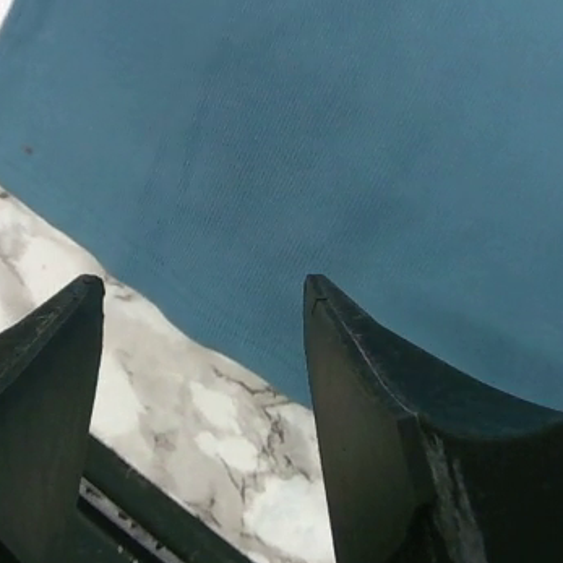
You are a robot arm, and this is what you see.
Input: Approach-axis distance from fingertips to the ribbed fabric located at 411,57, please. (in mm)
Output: 99 mm.
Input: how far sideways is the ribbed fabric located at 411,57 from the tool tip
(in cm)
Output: Right: 7.0 cm.
